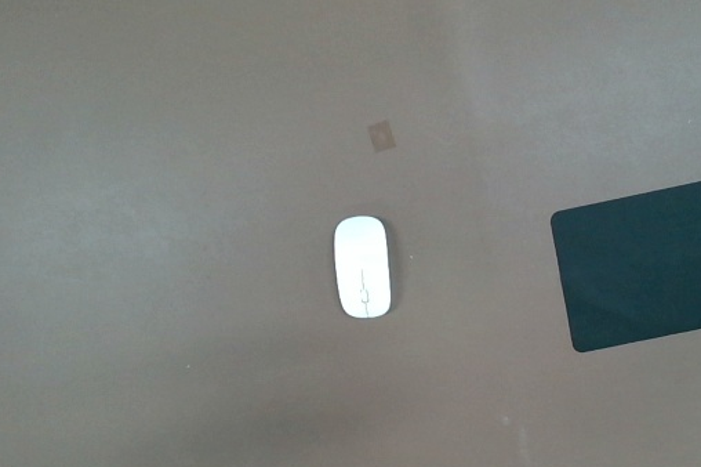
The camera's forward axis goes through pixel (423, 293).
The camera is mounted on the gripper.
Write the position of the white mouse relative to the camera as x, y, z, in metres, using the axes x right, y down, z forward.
(-0.068, -0.029, 0.593)
